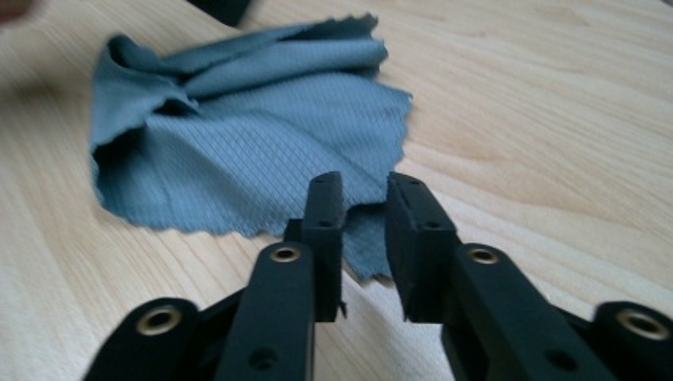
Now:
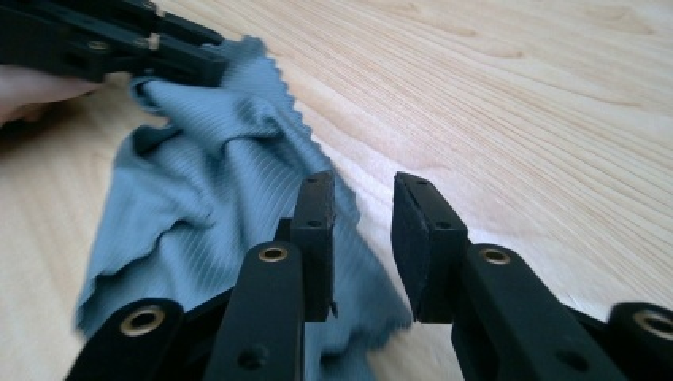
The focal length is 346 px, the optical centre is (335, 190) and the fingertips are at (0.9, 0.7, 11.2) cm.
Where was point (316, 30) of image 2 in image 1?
[304, 12]
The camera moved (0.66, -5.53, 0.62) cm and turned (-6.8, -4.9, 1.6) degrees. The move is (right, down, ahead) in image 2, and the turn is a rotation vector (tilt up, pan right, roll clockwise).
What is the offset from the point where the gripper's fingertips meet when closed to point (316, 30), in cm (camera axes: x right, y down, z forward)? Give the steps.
Same point in image 1: (304, 12)
Lens distortion: small
Without the rotation = (304, 12) rotated by (6.8, 4.9, -1.6) degrees = (327, -42)
Disparity in y = -42 - 30 = -72 px
Pixels from centre = -42 - 190 = -232 px
Depth = (focal length * move down - pixels from centre * move ahead) / disparity = (346 * (-5.53) - (-232) * 0.62) / (-72) = (-1913.38 - (-143.84)) / (-72) = -1769.54 / (-72) = 24.6 cm
Right of the camera = (x - centre x) * depth / focal length = (316 - 335) * 24.6 / 346 = -1.4 cm
Down from the camera = (y - centre y) * depth / focal length = (30 - 190) * 24.6 / 346 = -11.4 cm
From the fingertips = (right, down, depth) - fingertips = (-1.4, -11.4, 24.6) - (0.9, 0.7, 11.2) = (-2.3, -12.1, 13.4) cm
Would the fingertips close on that exact spot? no
